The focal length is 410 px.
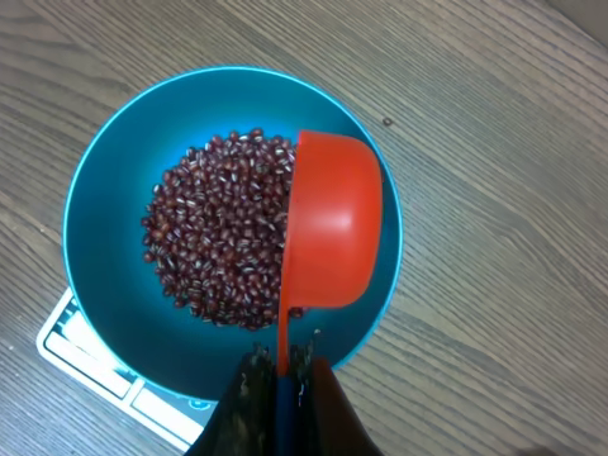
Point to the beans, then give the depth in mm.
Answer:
[214,241], 248 mm

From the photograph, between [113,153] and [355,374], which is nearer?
[113,153]

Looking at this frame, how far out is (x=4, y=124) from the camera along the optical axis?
29.3cm

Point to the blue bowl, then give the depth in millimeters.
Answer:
(105, 190), 217 millimeters

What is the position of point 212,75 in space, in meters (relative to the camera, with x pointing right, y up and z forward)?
(-0.046, 0.076, 0.204)

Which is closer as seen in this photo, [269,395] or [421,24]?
[269,395]

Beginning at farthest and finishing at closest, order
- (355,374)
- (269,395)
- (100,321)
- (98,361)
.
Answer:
(355,374)
(98,361)
(100,321)
(269,395)

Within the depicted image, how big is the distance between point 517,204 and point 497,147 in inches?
1.82

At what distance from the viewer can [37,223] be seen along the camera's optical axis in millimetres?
293

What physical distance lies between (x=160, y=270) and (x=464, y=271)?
0.22 m

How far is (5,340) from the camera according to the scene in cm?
28.9

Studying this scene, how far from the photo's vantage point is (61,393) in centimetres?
29.1

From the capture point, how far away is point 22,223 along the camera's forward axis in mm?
292

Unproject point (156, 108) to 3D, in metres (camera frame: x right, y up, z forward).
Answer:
(-0.076, 0.062, 0.211)

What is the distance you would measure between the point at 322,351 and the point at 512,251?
182mm

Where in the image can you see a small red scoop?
[333,228]

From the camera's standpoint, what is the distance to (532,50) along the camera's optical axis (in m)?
0.32

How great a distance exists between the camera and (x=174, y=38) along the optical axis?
30.2 centimetres

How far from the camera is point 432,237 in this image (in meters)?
0.31

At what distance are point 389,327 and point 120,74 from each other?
0.896 ft
